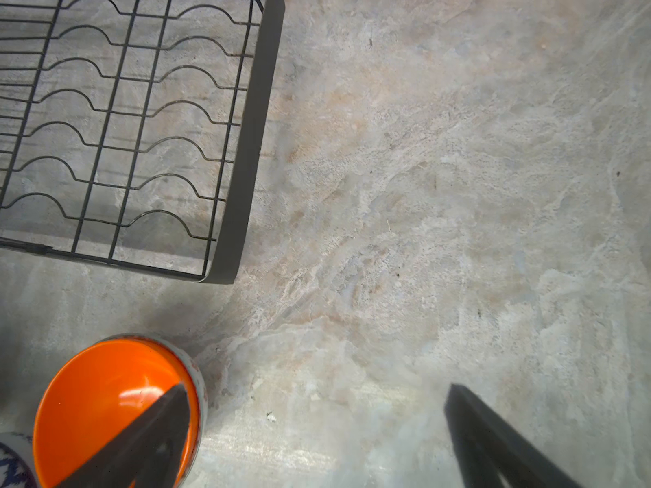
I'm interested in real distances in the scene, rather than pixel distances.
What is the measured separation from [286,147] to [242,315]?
0.539 ft

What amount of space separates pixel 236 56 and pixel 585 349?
16.87 inches

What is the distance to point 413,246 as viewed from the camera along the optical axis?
262 millimetres

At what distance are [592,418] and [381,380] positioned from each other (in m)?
0.176

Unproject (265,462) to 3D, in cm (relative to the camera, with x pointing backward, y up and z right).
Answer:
(-23.9, -18.1, -5.3)

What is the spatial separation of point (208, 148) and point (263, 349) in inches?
7.83

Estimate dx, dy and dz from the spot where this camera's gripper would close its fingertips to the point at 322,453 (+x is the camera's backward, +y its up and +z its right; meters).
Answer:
(-0.145, -0.121, 0.001)

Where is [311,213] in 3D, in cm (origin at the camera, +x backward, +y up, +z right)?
(-27.1, 2.8, -1.5)

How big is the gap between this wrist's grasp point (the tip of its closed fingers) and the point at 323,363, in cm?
16.4

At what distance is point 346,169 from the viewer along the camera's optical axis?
27.6 centimetres

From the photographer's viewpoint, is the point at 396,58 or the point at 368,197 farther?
the point at 396,58

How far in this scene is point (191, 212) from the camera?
0.274 m

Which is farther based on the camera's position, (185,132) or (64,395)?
(185,132)

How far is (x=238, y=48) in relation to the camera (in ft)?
0.959

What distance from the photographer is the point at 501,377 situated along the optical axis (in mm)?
242

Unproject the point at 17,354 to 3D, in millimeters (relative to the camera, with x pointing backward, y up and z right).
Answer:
(-262, -103, -306)

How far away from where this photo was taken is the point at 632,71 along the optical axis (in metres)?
0.279

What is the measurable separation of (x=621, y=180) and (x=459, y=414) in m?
0.312

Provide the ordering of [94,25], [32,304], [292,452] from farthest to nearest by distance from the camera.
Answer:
[94,25], [32,304], [292,452]

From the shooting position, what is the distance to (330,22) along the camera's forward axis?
11.87 inches

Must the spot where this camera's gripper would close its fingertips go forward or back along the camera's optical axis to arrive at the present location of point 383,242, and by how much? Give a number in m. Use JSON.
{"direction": "forward", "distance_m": 0.170}

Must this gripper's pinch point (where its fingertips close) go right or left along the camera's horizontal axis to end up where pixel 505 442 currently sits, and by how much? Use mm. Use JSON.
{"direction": "right", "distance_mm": 47}

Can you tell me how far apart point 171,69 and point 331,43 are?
17.6 cm

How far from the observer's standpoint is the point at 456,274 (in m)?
0.257

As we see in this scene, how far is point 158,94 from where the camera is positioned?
29.1 cm

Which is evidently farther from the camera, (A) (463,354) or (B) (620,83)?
(B) (620,83)

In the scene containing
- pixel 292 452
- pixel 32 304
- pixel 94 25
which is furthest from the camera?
pixel 94 25
